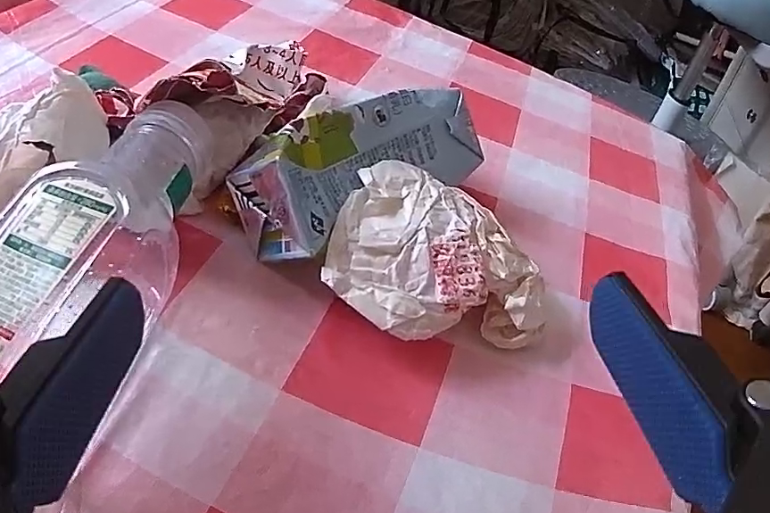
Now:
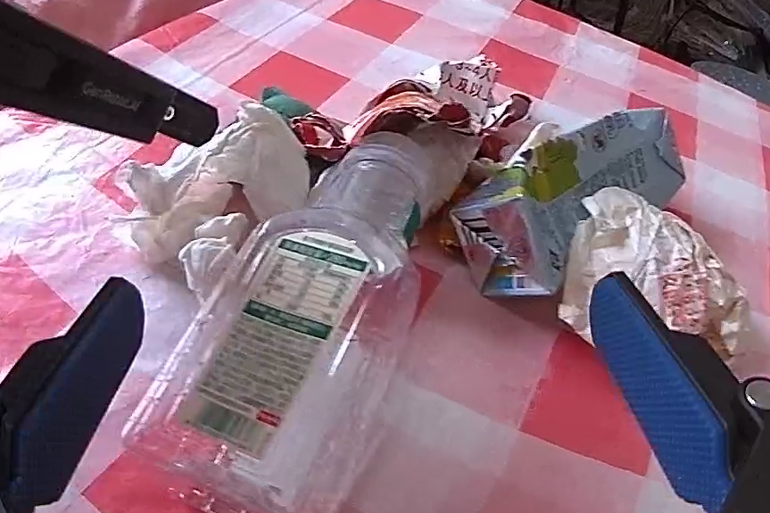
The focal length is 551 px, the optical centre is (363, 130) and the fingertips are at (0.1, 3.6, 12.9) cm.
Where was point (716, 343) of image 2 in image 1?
[505, 317]
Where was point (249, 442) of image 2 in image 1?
out of view
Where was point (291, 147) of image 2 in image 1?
[94, 115]
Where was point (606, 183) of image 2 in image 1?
[387, 156]
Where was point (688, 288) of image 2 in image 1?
[462, 259]
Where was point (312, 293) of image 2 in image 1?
[61, 231]
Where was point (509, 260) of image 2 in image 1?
[276, 224]
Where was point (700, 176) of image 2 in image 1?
[515, 162]
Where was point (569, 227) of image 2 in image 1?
[341, 195]
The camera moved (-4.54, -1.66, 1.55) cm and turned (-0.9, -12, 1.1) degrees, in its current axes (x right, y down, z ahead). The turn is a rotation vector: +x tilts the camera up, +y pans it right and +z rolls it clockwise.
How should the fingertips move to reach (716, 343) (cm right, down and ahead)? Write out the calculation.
Match in image 1: (505, 317)
Lens distortion: too large to triangulate
Depth by eye ≈ 18.6 cm
Right of the camera ≈ 15.0 cm
Down from the camera ≈ 9.1 cm
From the fingertips = (right, down, depth) − fingertips = (15.0, 9.1, 18.6) − (0.1, 3.6, 12.9) = (14.9, 5.5, 5.7) cm
If I closed now, would that point be between the fingertips? no
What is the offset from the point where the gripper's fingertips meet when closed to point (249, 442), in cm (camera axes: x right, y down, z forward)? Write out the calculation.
Match in image 1: out of view, so can't triangulate
Depth by eye ≈ 11.6 cm
Right of the camera ≈ -2.8 cm
Down from the camera ≈ 7.6 cm
From the fingertips = (right, down, depth) − fingertips = (-2.8, 7.6, 11.6) − (0.1, 3.6, 12.9) = (-2.9, 4.0, -1.3) cm
If I closed now, would that point be between the fingertips? no
